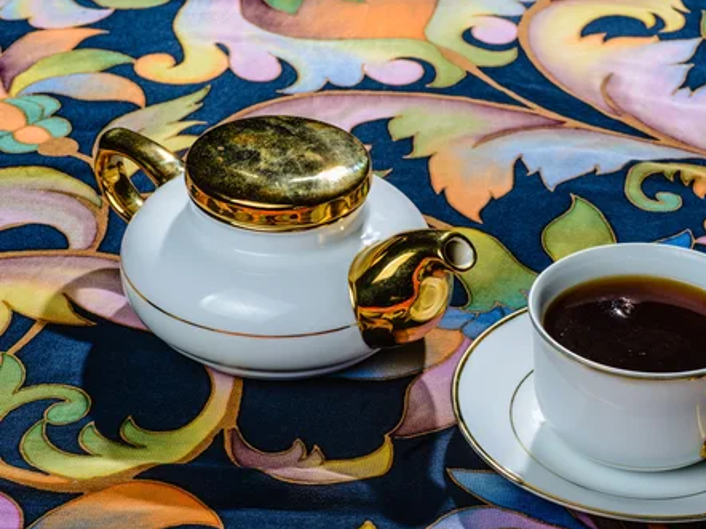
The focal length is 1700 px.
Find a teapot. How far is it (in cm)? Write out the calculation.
Pixel: (273, 246)
Edges: (104, 198), (449, 294)
Size in the image = sqrt((449 - 104)^2 + (294 - 198)^2) = 358 px
Real size: about 14.9 cm
Distance = focal length * real size / size in the image = 1700 * 14.9 / 358 = 70.8 cm
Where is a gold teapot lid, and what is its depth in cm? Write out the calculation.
Pixel: (278, 173)
Edges: (186, 171), (369, 175)
Size in the image = sqrt((369 - 186)^2 + (175 - 171)^2) = 183 px
Real size: about 7.5 cm
Distance = focal length * real size / size in the image = 1700 * 7.5 / 183 = 69.7 cm
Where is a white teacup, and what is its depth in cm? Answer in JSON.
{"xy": [654, 397], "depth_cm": 64.3}
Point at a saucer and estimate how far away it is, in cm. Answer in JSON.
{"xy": [618, 489], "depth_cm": 66.6}
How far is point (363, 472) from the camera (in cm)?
69.6
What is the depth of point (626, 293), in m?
0.696
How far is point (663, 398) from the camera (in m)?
0.643
